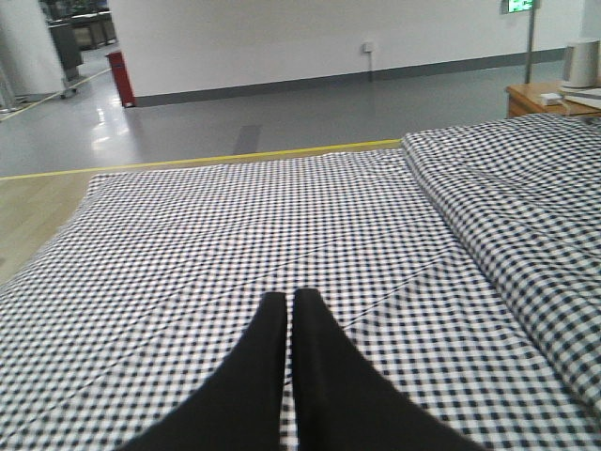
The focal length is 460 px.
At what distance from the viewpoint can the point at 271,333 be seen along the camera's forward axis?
0.306 ft

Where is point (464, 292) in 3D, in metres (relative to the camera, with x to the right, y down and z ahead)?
(0.303, 0.151, 0.812)

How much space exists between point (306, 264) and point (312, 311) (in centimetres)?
85.6

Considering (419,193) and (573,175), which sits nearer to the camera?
(573,175)

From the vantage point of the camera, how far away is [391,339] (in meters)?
0.737

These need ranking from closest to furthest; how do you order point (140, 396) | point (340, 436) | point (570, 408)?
1. point (340, 436)
2. point (570, 408)
3. point (140, 396)

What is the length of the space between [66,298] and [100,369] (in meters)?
0.253

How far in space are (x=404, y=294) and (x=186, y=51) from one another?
4351mm

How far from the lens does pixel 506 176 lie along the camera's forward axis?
3.618ft

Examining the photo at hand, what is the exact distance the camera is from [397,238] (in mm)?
1004

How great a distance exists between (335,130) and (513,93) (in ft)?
5.306

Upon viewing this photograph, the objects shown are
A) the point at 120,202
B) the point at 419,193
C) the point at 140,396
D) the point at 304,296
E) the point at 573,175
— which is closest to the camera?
the point at 304,296

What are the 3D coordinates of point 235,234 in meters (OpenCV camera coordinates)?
(-0.129, 0.069, 1.103)

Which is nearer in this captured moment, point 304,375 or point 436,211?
point 304,375

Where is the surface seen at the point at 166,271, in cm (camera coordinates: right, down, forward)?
(-25.9, 13.9, 98.6)

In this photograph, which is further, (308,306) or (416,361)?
(416,361)

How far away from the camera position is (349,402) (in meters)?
0.070

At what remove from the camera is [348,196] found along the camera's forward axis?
1218 mm

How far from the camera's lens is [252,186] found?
4.482 feet

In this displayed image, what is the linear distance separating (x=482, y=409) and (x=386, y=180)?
2.468 ft

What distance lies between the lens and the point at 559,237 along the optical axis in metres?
0.799

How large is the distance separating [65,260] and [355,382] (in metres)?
1.131

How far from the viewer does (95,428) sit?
0.648 metres
